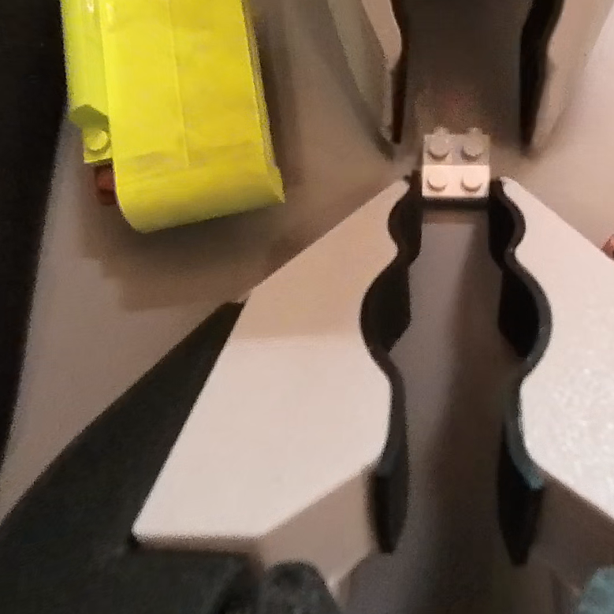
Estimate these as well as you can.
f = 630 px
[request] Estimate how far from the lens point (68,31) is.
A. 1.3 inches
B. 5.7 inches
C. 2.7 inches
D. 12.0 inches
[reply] B
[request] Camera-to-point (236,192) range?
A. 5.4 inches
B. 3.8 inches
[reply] A
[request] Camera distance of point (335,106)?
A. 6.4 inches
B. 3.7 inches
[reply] A
